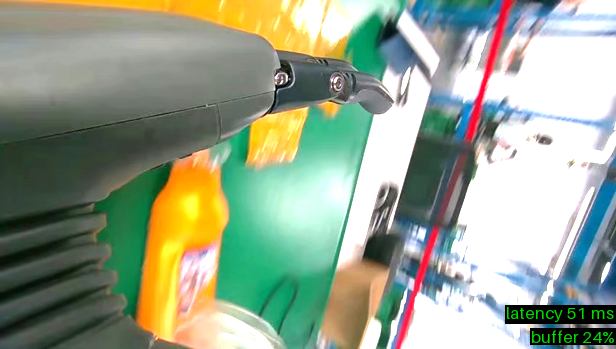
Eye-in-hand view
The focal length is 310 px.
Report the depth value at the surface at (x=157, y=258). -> ~32.3 cm
